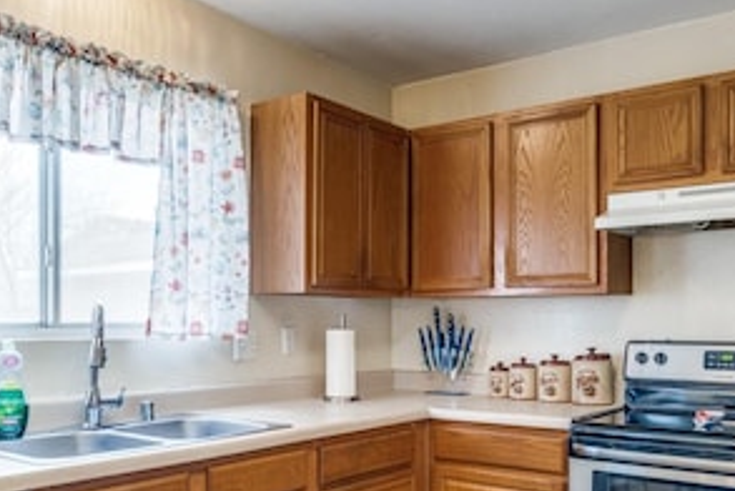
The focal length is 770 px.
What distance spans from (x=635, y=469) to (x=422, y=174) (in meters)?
1.66

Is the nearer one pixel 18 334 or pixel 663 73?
pixel 18 334

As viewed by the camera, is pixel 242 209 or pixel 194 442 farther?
pixel 242 209

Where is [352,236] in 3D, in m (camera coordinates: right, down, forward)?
(-0.06, -0.03, 3.24)

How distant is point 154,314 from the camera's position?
2.75 meters

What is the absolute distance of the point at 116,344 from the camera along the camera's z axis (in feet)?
8.78

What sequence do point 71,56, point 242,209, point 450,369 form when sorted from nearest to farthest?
point 71,56 → point 242,209 → point 450,369

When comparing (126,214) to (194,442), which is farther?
(126,214)

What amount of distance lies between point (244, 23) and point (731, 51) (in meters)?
1.95

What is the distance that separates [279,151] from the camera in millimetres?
3136

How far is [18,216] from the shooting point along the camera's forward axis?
2.50 m

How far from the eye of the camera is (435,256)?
348 centimetres

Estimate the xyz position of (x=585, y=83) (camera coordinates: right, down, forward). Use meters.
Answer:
(0.97, -0.70, 3.46)

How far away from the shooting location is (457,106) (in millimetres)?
3877

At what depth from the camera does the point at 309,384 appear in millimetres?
3381

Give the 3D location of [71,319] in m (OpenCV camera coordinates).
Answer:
(-0.99, 0.26, 2.60)

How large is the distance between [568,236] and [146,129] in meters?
1.66

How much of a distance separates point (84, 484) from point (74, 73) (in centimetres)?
135

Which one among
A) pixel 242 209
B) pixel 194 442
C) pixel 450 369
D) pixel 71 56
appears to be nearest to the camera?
pixel 194 442

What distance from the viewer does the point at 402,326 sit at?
389 cm

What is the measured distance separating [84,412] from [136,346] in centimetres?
32

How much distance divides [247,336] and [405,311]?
103 centimetres

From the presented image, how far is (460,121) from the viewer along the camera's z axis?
3.48 m
